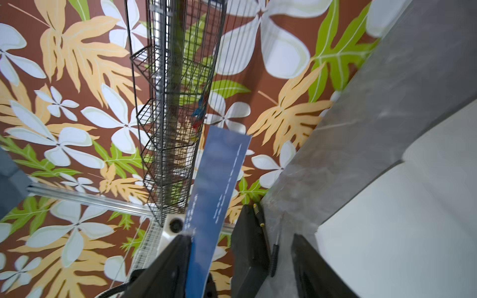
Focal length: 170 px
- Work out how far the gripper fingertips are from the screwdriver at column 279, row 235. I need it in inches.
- 16.9 inches
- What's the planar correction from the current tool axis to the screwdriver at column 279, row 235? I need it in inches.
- 4.5 inches right / 12.8 inches down
